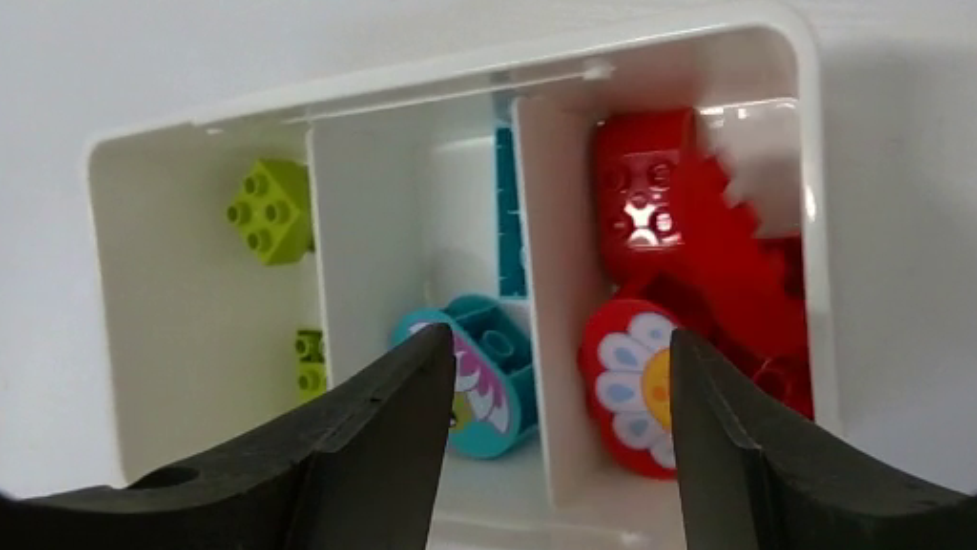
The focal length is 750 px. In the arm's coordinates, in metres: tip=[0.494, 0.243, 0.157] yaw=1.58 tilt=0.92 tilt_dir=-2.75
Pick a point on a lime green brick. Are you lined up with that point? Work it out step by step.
Lime green brick: pixel (271, 207)
Where the gripper would land, going straight down: (700, 300)
Gap right in the image ~ -0.179 m
Gap up in the image ~ 0.030 m
Image right, in the arm's axes = (cos(yaw), sin(yaw)) = (cos(1.58), sin(1.58)) = (-0.009, 1.000)
Image up, in the arm's axes = (-sin(yaw), cos(yaw)) = (-1.000, -0.009)
Move = gap right * image right + gap up * image up = -0.179 * (-0.009, 1.000) + 0.030 * (-1.000, -0.009) = (-0.028, -0.179) m
Goal = tip + move = (0.494, 0.243) + (-0.028, -0.179) = (0.466, 0.064) m
Length of the move = sqrt((-0.028)**2 + (-0.179)**2) = 0.181 m
Lined up (within 0.02 m)? 0.181 >= 0.02, so no
